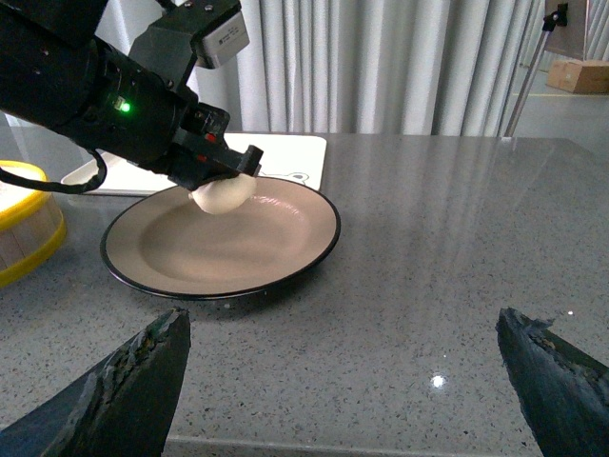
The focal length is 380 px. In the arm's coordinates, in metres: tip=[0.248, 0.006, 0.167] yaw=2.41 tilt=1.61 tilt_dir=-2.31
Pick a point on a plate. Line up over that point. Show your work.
Plate: pixel (286, 248)
Spot straight below the gripper: below the picture
Error right in the picture ≈ -0.030 m
Error up in the picture ≈ 0.250 m
Picture right, in the arm's axes = (cos(yaw), sin(yaw)) = (cos(2.41), sin(2.41)) = (-0.744, 0.668)
Picture up, in the arm's axes = (-sin(yaw), cos(yaw)) = (-0.668, -0.744)
Move = error right × picture right + error up × picture up = -0.030 × (-0.744, 0.668) + 0.250 × (-0.668, -0.744) = (-0.145, -0.206) m
New position = tip + move = (0.248, 0.006) + (-0.145, -0.206) = (0.103, -0.200) m
Distance to move = √((-0.145)² + (-0.206)²) = 0.252 m
Lined up before moving (within 0.02 m)? 0.252 ≥ 0.02, so no
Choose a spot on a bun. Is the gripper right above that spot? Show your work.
Bun: pixel (223, 194)
Spot straight below the gripper: below the picture
Error right in the picture ≈ -0.076 m
Error up in the picture ≈ 0.207 m
Picture right, in the arm's axes = (cos(yaw), sin(yaw)) = (cos(2.41), sin(2.41)) = (-0.744, 0.668)
Picture up, in the arm's axes = (-sin(yaw), cos(yaw)) = (-0.668, -0.744)
Move = error right × picture right + error up × picture up = -0.076 × (-0.744, 0.668) + 0.207 × (-0.668, -0.744) = (-0.082, -0.205) m
New position = tip + move = (0.248, 0.006) + (-0.082, -0.205) = (0.166, -0.199) m
Distance to move = √((-0.082)² + (-0.205)²) = 0.221 m
Lined up (within 0.02 m)? 0.221 ≥ 0.02, so no
